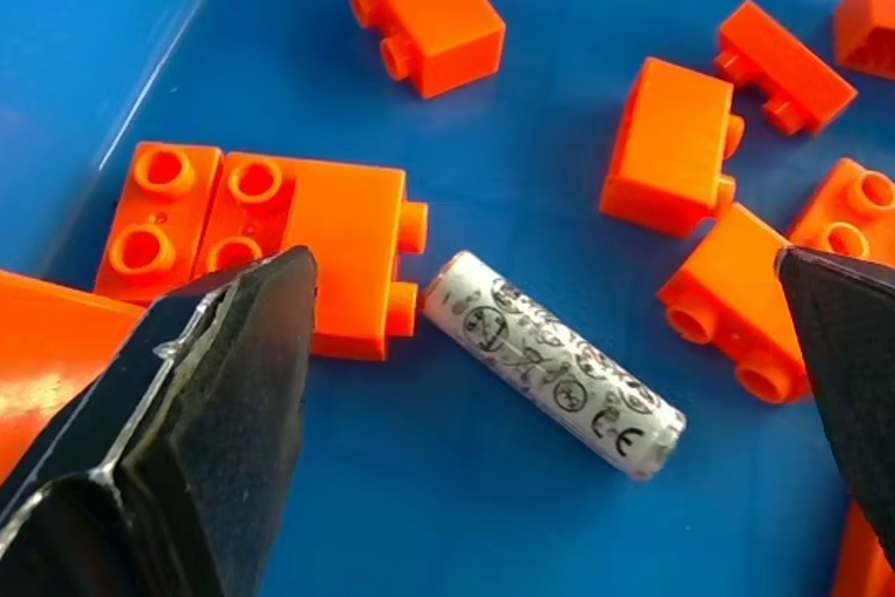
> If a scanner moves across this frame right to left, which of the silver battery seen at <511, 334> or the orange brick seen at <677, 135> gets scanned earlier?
The orange brick
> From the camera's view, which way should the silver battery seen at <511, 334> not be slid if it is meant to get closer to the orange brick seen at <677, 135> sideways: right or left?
Left
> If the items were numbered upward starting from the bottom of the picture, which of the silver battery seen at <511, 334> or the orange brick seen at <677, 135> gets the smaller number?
The silver battery
